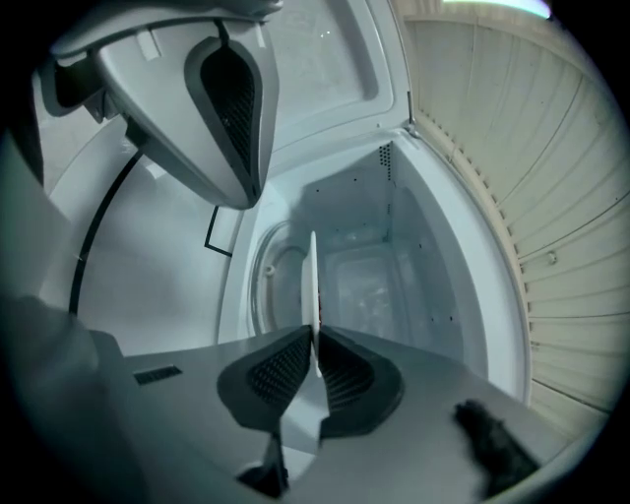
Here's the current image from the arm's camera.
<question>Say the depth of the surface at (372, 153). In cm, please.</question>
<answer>16.0cm</answer>
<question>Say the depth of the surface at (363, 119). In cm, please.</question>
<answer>13.0cm</answer>
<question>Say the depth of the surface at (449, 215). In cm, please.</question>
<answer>8.6cm</answer>
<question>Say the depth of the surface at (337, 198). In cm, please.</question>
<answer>24.3cm</answer>
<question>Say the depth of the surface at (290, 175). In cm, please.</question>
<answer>19.3cm</answer>
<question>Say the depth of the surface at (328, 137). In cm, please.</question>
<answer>15.1cm</answer>
